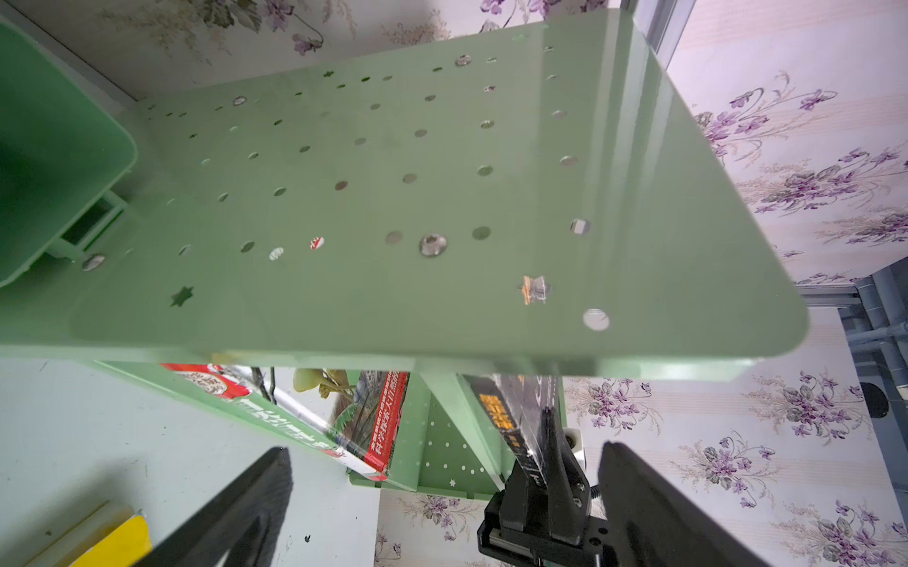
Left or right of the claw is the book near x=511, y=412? right
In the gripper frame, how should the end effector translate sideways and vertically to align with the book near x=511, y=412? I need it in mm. 27 mm to the right / 21 mm down
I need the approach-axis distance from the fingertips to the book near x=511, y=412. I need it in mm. approx. 35 mm
